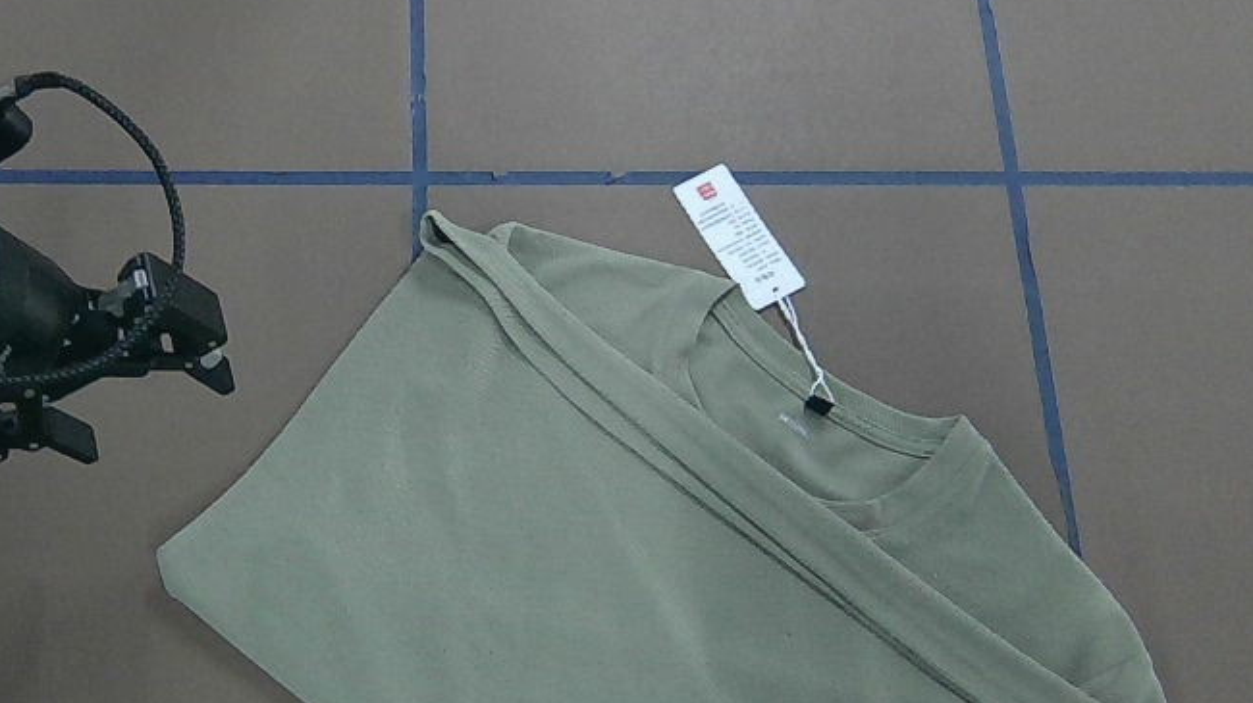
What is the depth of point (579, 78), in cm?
93.1
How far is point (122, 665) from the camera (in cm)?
78.8
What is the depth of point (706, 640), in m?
0.786
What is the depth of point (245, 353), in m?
0.854
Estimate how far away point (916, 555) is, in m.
0.808
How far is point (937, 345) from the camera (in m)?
0.859
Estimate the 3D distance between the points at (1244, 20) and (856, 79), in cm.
28.0
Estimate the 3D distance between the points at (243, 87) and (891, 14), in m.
0.455
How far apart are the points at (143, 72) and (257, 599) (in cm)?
38.3
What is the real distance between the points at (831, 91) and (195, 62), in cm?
43.9
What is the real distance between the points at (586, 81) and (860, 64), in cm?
19.0
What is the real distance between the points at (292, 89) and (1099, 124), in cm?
55.3
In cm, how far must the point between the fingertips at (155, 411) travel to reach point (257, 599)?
13.5
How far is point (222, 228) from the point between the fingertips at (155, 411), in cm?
20.9
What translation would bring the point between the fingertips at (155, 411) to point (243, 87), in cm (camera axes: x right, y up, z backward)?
1.4, 21.1, -21.4
